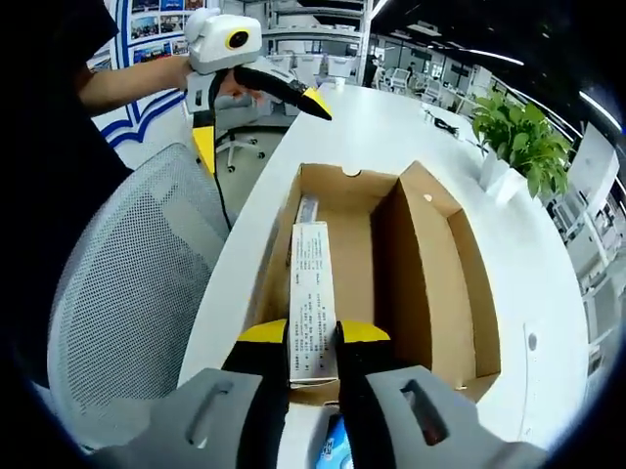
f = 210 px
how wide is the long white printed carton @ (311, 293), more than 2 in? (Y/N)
N
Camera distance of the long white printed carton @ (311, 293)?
0.126 m
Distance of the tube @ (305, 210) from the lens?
0.314 m
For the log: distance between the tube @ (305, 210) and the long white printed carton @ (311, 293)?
0.201 m
